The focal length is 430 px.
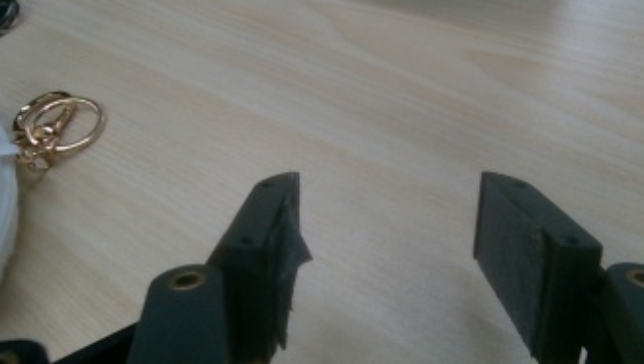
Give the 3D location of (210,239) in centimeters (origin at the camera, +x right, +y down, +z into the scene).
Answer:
(-3.6, 1.9, 14.0)

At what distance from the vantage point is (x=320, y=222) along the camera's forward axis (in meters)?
0.135

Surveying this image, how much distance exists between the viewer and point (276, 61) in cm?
18.5

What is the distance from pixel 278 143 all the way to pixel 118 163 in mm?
63

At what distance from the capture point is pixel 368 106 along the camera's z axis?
160 mm

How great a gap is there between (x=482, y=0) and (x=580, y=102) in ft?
0.226

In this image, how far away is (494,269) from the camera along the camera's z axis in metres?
0.090

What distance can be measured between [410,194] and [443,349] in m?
0.048

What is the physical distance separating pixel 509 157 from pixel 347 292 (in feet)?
0.226

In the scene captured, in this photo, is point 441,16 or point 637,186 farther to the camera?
point 441,16

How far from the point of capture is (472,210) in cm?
12.8

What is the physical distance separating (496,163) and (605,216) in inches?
1.37

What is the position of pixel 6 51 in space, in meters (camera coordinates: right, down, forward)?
(-0.164, -0.068, 0.231)

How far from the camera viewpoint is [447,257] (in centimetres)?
12.1

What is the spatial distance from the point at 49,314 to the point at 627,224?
174mm

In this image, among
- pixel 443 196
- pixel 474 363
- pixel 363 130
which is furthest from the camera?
pixel 363 130

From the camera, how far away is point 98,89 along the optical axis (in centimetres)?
19.7

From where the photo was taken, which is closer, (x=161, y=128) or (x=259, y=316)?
(x=259, y=316)

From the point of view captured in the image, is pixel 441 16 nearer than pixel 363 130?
No

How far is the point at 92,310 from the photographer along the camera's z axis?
5.28 inches

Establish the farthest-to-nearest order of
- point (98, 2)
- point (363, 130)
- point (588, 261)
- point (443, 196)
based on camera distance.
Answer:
1. point (98, 2)
2. point (363, 130)
3. point (443, 196)
4. point (588, 261)

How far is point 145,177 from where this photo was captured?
161mm

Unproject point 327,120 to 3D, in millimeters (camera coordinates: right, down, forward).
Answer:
(2, -23, 160)
